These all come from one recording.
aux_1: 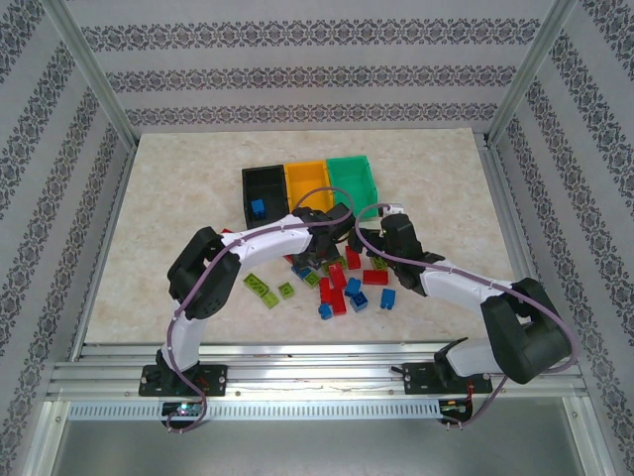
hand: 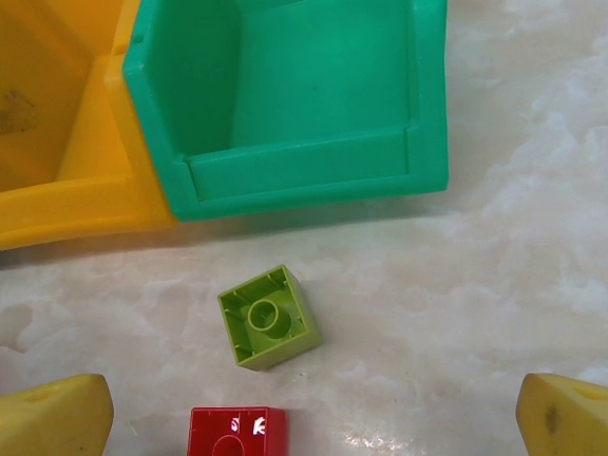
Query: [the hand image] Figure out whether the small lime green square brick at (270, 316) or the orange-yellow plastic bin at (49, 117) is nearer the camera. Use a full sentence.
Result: Checking the orange-yellow plastic bin at (49, 117) against the small lime green square brick at (270, 316), the one with less depth is the small lime green square brick.
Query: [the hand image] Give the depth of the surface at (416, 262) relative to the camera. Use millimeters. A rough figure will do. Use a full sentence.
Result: The photo places the surface at (416, 262) at a depth of 181 mm.
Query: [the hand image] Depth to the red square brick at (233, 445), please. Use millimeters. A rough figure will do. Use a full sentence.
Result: The distance from the camera to the red square brick at (233, 445) is 150 mm.
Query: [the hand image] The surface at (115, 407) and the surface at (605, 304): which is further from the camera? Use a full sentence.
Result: Of the surface at (115, 407) and the surface at (605, 304), the more remote from the camera is the surface at (115, 407).
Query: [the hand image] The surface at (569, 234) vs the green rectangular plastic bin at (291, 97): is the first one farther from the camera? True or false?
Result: false
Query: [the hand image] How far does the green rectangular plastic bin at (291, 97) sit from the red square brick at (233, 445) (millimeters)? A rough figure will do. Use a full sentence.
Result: The real-world distance between the red square brick at (233, 445) and the green rectangular plastic bin at (291, 97) is approximately 181 mm.
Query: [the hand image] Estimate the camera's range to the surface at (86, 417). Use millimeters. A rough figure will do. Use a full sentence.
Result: Looking through the camera, the surface at (86, 417) is about 84 mm away.
